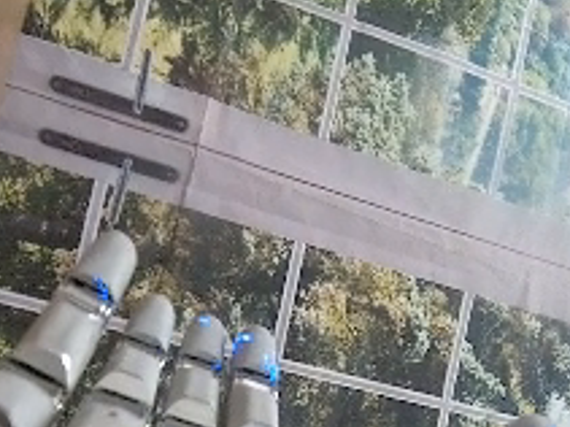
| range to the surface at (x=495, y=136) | 0.681 m |
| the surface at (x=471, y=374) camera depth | 0.642 m |
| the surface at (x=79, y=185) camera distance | 0.568 m |
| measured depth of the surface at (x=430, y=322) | 0.638 m |
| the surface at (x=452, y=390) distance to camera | 0.634 m |
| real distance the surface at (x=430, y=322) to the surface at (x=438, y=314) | 0.012 m |
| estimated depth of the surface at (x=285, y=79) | 0.634 m |
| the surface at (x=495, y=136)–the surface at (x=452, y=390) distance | 0.258 m |
